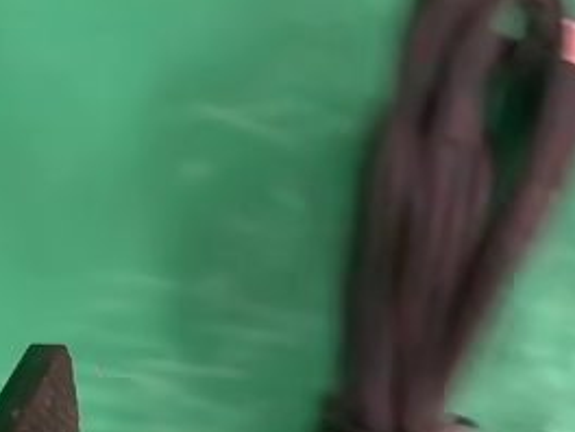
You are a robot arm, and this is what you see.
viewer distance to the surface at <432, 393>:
6.5 in
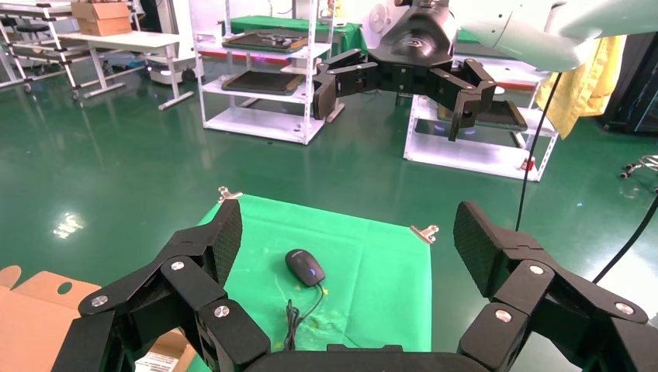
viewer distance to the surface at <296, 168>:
91.4 in
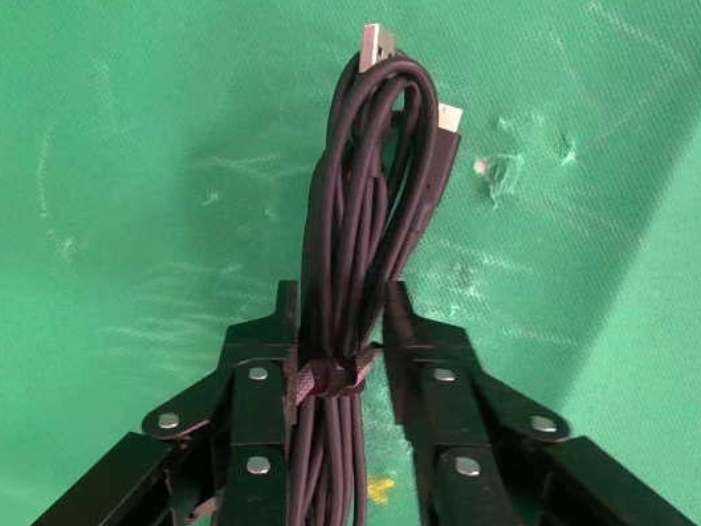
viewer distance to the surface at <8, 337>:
7.0 in
